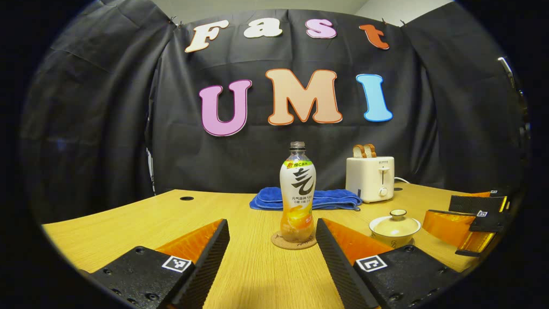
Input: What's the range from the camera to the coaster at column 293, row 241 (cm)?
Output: 26.7 cm
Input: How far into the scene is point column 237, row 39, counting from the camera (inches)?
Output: 31.4 in
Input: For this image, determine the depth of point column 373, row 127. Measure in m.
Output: 0.741 m
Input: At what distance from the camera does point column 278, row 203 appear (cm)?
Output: 49.2 cm
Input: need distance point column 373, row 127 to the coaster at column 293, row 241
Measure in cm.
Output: 73.1 cm
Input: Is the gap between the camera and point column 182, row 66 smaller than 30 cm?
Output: No
